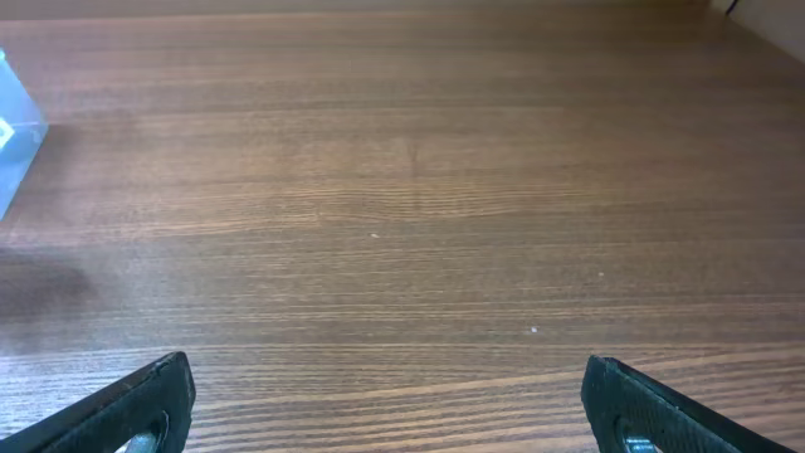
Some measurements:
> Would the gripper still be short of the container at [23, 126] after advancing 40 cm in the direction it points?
No.
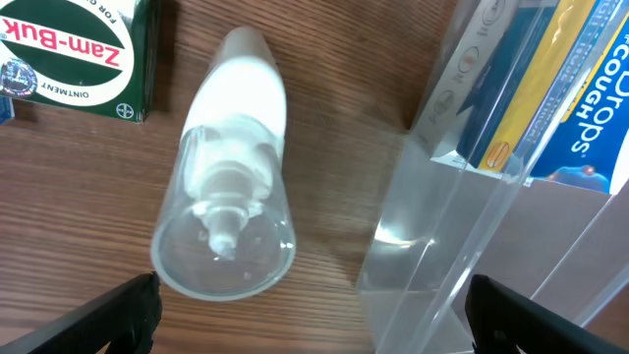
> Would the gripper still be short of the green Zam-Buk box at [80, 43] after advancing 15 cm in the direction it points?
No.
